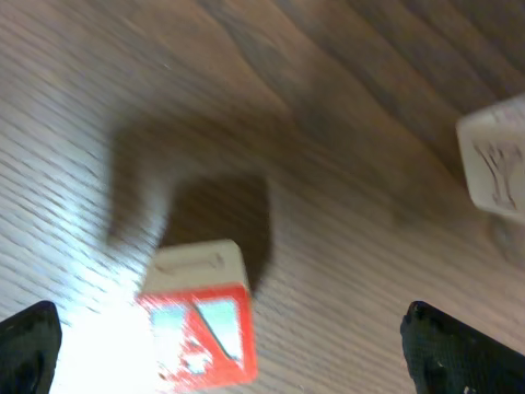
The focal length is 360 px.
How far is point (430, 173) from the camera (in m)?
0.118
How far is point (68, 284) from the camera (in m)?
0.121
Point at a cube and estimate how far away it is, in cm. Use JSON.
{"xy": [517, 135], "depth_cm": 9.2}
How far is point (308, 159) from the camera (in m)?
0.115
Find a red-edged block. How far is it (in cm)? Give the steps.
Pixel: (201, 327)
Opposite edges: (154, 344), (253, 332)
Size in pixels = sqrt((253 - 154)^2 + (344 - 332)^2) = 100 px
True size ≈ 2.6 cm
Depth = focal length * true size / size in pixels = 360 * 2.6 / 100 = 9.4 cm
